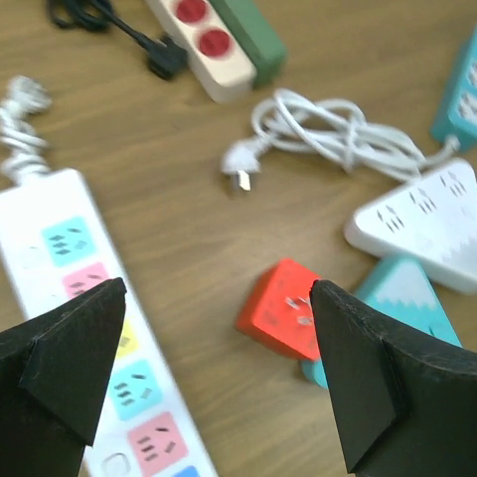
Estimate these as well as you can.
**Question:** If the white power strip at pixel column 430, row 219 and the red plug were packed in a box in reverse order from how the photo shows them, which side would the white power strip be on, left or right?
**Answer:** Left.

**Question:** If the gripper swept sideways toward the white power strip, which of its sides, right or left, would the gripper reach first, as seen from the camera?
**Answer:** Left.

